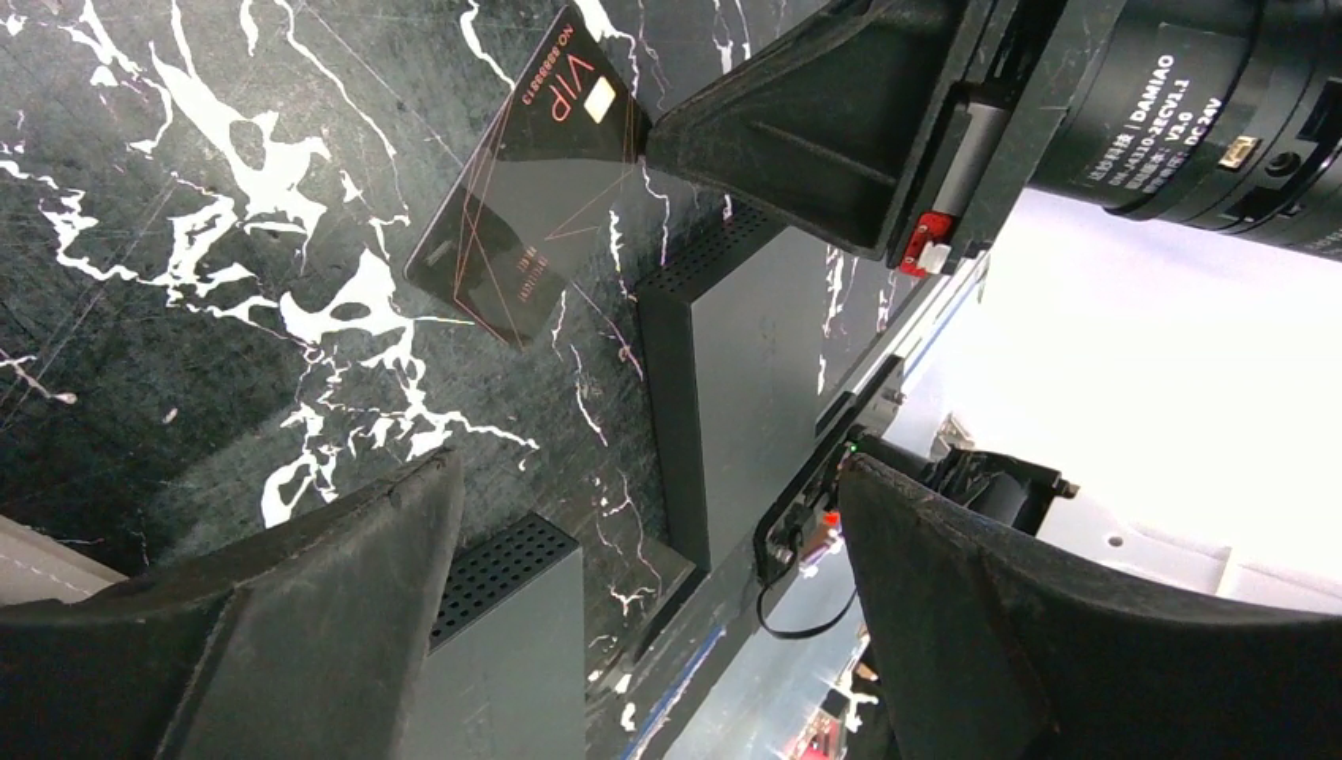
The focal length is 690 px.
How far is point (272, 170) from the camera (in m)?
0.139
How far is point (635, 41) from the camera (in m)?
0.204
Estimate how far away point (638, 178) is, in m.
0.227
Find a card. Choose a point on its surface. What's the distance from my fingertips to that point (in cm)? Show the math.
Where the fingertips would meet: at (647, 468), depth ≈ 14.9 cm
Card: at (510, 238), depth ≈ 19.3 cm
Forward = object depth − fingertip depth = 19.3 − 14.9 = 4.4 cm
Right of the fingertips ≈ -4.0 cm
Down from the fingertips ≈ -6.0 cm
Straight-line distance = √(forward² + right² + down²) = √(4.4² + (-4.0)² + (-6.0)²) = 8.4 cm
